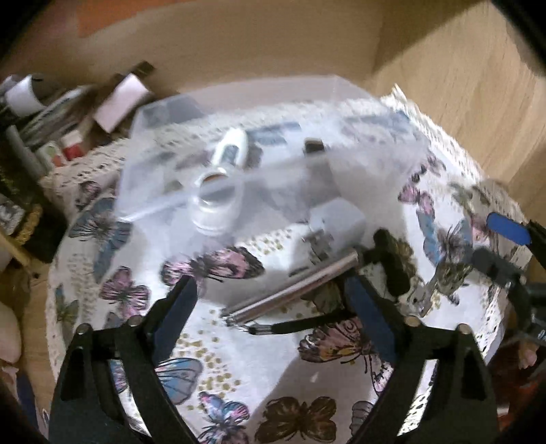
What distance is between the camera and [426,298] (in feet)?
0.451

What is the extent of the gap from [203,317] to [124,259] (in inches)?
3.42

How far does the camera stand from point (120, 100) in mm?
163

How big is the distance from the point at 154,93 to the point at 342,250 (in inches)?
12.59

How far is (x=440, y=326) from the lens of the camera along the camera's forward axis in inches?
4.75

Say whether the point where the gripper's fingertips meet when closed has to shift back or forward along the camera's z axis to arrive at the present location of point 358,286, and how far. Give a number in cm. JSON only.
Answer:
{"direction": "back", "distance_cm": 3.4}

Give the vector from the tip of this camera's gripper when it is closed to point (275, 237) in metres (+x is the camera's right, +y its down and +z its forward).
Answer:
(0.002, -0.021, 0.038)

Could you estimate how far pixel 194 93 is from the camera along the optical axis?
0.599 ft

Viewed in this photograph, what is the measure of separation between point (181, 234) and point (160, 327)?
7.1 cm

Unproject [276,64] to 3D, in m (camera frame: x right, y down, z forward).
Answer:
(0.006, -0.256, 0.276)

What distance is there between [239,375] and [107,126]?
28.1cm

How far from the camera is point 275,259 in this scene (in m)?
0.158

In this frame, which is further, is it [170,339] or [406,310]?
[406,310]

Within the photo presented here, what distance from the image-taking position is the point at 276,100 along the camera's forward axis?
0.811 ft

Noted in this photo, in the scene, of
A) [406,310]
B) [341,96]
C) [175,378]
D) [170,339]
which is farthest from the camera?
[341,96]

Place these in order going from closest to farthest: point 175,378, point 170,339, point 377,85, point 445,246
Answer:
point 170,339 < point 175,378 < point 445,246 < point 377,85

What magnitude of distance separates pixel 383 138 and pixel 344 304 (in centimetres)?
18.5

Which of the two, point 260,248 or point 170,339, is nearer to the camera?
point 170,339

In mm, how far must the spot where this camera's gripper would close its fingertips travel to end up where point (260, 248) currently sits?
36

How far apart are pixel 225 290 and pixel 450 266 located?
215 mm

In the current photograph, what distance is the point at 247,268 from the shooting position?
0.500 feet

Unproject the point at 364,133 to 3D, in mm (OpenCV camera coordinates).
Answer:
(116, -111, 234)

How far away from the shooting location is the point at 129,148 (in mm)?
124

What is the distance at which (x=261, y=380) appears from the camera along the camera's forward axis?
0.106 m

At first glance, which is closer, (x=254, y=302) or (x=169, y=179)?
(x=254, y=302)

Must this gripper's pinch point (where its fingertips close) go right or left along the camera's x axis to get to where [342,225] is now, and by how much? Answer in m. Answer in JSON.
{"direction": "right", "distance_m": 0.047}

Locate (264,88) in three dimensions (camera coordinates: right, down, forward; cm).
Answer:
(-1.0, -15.7, 21.5)
